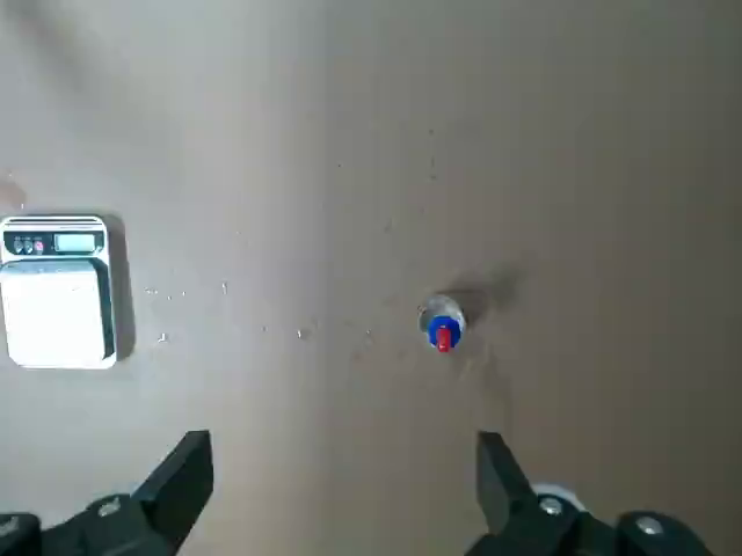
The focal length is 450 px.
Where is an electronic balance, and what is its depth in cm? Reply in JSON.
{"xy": [55, 275], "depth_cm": 57.8}
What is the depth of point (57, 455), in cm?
64.9
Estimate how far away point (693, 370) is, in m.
0.572
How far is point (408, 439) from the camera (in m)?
0.610
